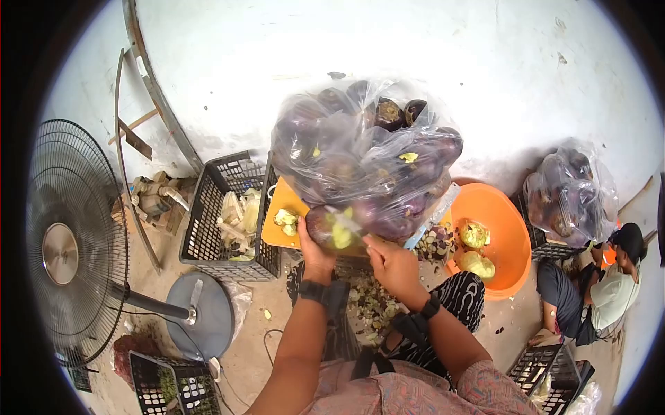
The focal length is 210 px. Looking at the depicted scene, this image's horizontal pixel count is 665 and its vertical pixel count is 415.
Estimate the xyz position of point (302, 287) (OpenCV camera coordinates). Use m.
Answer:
(-0.090, 0.126, 0.373)

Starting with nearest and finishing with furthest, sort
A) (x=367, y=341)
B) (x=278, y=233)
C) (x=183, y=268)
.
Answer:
(x=278, y=233) → (x=367, y=341) → (x=183, y=268)

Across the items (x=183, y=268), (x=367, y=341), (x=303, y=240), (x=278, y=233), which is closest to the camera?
(x=303, y=240)

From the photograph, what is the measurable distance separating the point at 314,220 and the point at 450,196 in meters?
0.510

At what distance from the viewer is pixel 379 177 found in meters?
0.415

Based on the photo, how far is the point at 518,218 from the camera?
79.0 centimetres

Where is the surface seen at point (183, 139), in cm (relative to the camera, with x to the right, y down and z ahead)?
(-82.8, -39.8, 75.1)

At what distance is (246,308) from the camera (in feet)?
2.456

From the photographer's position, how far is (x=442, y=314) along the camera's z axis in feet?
1.051

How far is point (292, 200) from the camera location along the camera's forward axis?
0.665 metres

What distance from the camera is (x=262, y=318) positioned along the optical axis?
75.6cm

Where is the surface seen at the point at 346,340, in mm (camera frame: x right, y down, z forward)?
(-11, 259, 405)

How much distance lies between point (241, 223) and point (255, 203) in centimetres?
11.3

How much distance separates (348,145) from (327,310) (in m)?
0.340

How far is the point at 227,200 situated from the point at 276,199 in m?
0.464

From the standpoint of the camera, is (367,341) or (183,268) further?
(183,268)

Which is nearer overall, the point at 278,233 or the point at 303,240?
the point at 303,240

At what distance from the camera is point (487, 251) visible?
0.918 metres

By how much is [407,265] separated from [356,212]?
0.552 ft

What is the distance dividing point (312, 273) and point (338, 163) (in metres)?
0.225

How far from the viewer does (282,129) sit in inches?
16.12

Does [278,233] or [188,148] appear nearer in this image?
[278,233]

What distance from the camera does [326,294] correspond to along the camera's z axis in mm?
381
